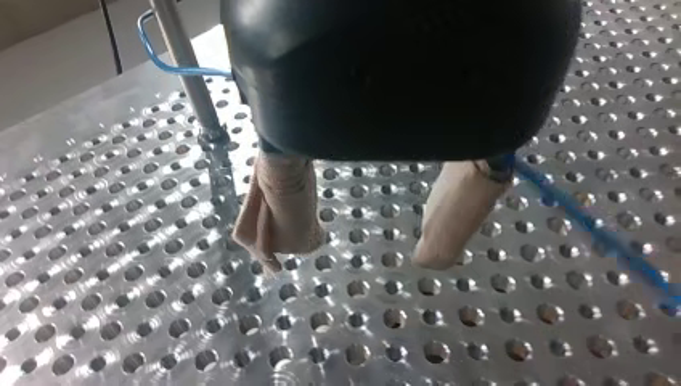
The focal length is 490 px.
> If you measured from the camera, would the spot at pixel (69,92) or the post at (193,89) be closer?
The post at (193,89)
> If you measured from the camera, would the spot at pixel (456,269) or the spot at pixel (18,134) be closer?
The spot at pixel (456,269)
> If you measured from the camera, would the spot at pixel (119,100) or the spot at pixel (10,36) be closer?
The spot at pixel (119,100)
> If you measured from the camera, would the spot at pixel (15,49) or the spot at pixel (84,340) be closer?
The spot at pixel (84,340)
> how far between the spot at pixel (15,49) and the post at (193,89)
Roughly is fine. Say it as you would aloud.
Two hundred thirty-four centimetres
